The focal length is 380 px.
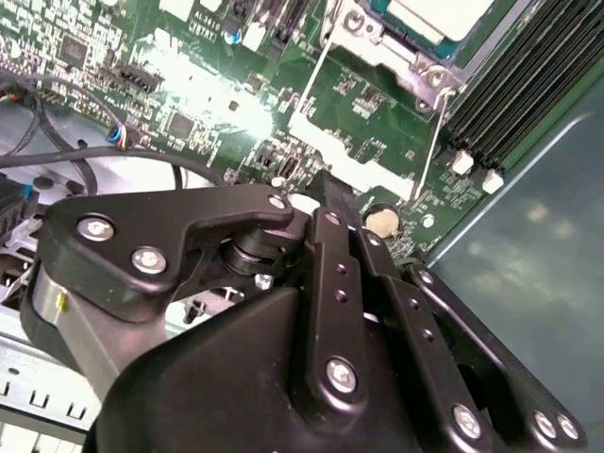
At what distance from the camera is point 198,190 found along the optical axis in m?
0.104

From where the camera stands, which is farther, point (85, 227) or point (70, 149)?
point (70, 149)

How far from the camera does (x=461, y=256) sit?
0.703 ft

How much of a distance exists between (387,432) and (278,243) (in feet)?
0.210

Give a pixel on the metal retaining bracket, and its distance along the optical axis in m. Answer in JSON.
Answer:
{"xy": [377, 48], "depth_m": 0.168}

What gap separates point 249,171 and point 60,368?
0.443ft

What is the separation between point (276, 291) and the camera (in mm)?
91

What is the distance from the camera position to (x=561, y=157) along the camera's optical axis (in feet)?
0.596

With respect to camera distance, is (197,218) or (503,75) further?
(503,75)

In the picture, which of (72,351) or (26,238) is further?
(26,238)

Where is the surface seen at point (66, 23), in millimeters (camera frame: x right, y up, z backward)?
(-109, 93, -172)

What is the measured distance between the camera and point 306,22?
0.168m

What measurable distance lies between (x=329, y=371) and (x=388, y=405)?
0.059 ft

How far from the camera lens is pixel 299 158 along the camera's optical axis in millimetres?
204

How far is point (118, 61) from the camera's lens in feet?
0.592

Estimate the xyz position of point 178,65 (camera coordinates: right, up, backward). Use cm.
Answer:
(-5.9, 7.7, -18.0)

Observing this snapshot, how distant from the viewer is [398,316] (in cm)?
9.2

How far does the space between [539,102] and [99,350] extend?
208 mm
